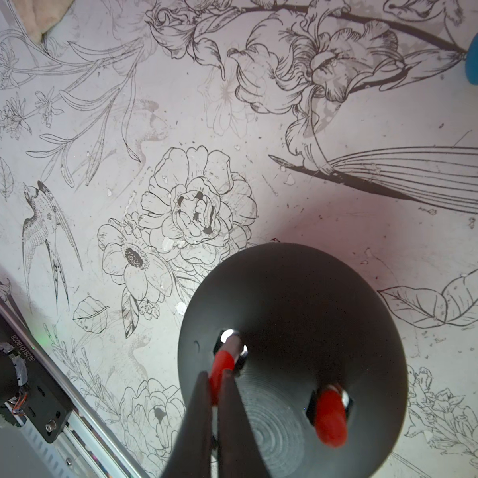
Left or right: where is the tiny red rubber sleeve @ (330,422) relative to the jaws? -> Right.
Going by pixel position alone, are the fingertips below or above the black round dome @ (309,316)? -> Below.
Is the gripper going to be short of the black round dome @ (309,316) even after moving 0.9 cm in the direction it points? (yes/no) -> Yes.
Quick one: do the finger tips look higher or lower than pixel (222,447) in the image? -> Higher.
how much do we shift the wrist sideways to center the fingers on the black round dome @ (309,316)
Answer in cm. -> Right 3.8 cm.
